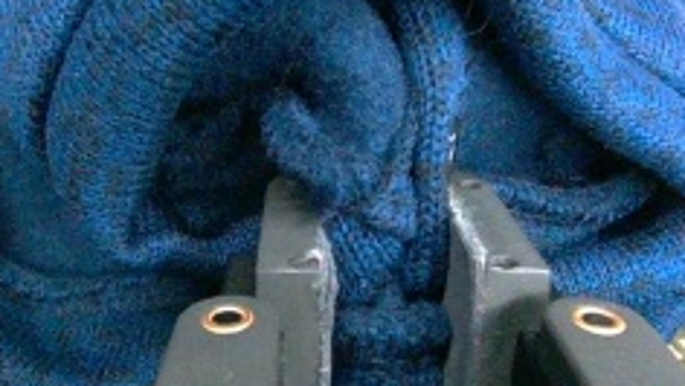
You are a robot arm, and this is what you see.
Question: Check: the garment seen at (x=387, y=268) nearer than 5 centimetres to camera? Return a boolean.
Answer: False

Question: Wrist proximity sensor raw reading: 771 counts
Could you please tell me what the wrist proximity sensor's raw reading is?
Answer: 771 counts

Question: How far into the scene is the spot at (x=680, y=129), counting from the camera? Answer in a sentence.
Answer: In camera coordinates, the spot at (x=680, y=129) has a depth of 9.3 centimetres.

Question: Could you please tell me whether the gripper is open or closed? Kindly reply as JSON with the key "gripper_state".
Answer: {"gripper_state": "open"}

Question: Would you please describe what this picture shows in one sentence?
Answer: A gripper with two dark grey jaws is positioned at a crumpled blue knitted fabric item that fills the view.

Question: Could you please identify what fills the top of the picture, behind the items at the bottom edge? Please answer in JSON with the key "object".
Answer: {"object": "blue knitted fabric"}

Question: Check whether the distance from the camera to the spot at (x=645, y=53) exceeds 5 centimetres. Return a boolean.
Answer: True

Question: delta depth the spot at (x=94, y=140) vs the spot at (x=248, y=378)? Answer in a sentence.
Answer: The spot at (x=94, y=140) sits deeper in the scene than the spot at (x=248, y=378), by 2.0 centimetres.

